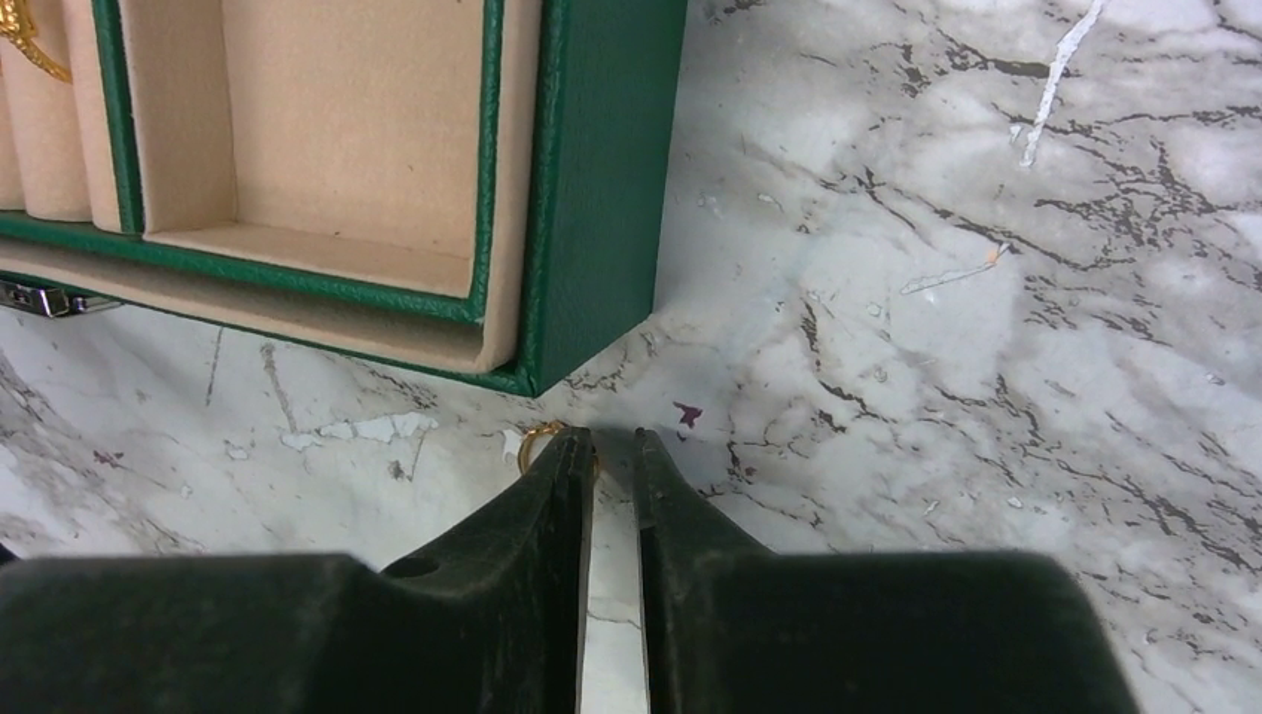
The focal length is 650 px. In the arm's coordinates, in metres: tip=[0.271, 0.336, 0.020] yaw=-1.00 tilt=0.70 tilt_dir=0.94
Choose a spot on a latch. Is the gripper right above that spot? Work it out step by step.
Latch: at (33, 298)
Where the gripper would land: (618, 435)
Error right in the picture ≈ -0.092 m
Error up in the picture ≈ 0.038 m
Picture right, in the arm's axes = (cos(yaw), sin(yaw)) = (cos(-1.00), sin(-1.00)) = (0.540, -0.841)
Picture up, in the arm's axes = (-sin(yaw), cos(yaw)) = (0.841, 0.540)
Move = error right × picture right + error up × picture up = -0.092 × (0.540, -0.841) + 0.038 × (0.841, 0.540) = (-0.018, 0.098) m
New position = tip + move = (0.271, 0.336) + (-0.018, 0.098) = (0.253, 0.434) m
Distance to move = √((-0.018)² + 0.098²) = 0.100 m
Lined up (within 0.02 m)? 0.100 ≥ 0.02, so no
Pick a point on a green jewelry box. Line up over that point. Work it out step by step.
Green jewelry box: at (348, 177)
Where the gripper would land: (618, 435)
Error right in the picture ≈ -0.033 m
Error up in the picture ≈ 0.058 m
Picture right, in the arm's axes = (cos(yaw), sin(yaw)) = (cos(-1.00), sin(-1.00)) = (0.540, -0.841)
Picture up, in the arm's axes = (-sin(yaw), cos(yaw)) = (0.841, 0.540)
Move = error right × picture right + error up × picture up = -0.033 × (0.540, -0.841) + 0.058 × (0.841, 0.540) = (0.031, 0.059) m
New position = tip + move = (0.271, 0.336) + (0.031, 0.059) = (0.302, 0.395) m
Distance to move = √(0.031² + 0.059²) = 0.067 m
Already lined up (within 0.02 m)? 0.067 ≥ 0.02, so no
